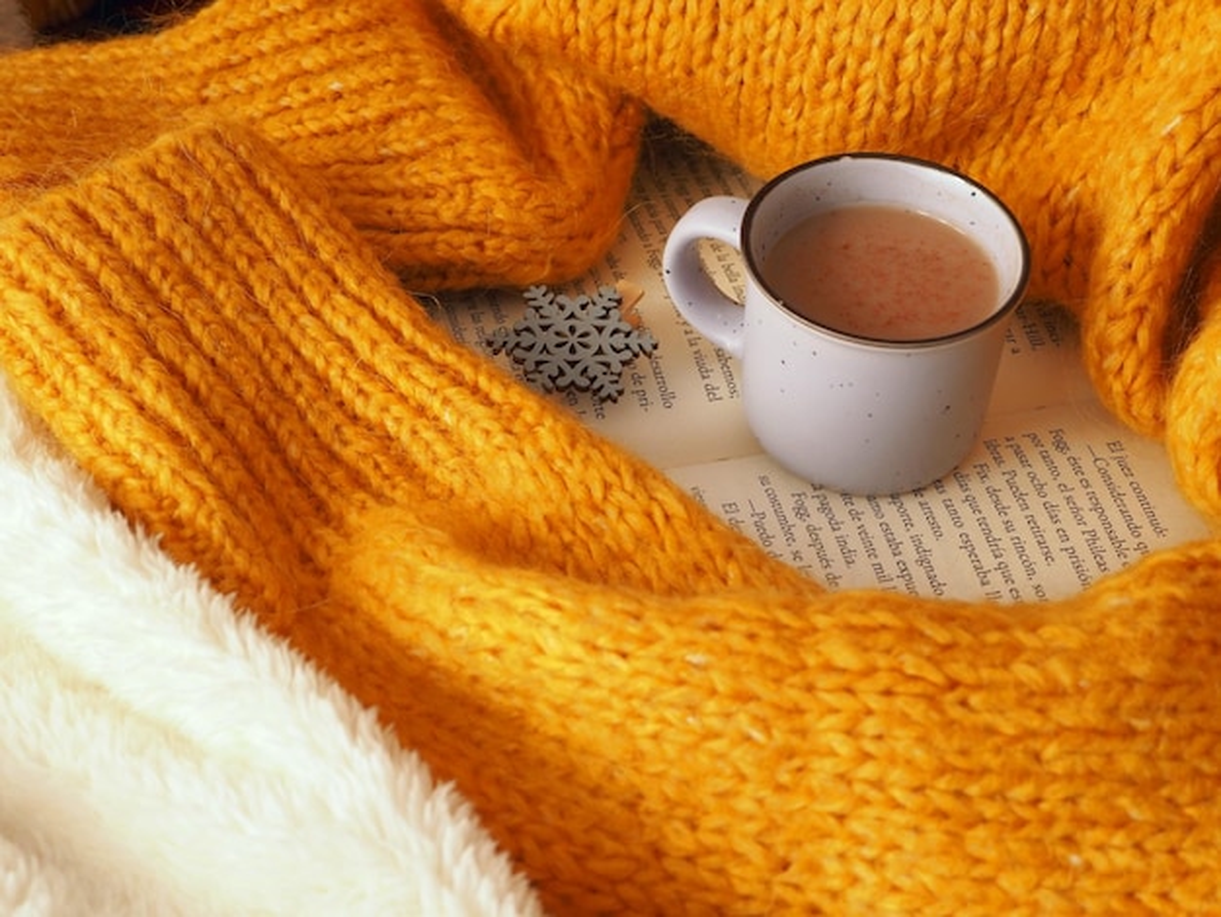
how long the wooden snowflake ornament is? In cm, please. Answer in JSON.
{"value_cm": 3.7}
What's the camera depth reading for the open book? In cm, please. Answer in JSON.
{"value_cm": 44.0}
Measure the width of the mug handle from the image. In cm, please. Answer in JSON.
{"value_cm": 1.7}
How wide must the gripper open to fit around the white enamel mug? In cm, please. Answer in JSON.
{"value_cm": 6.6}
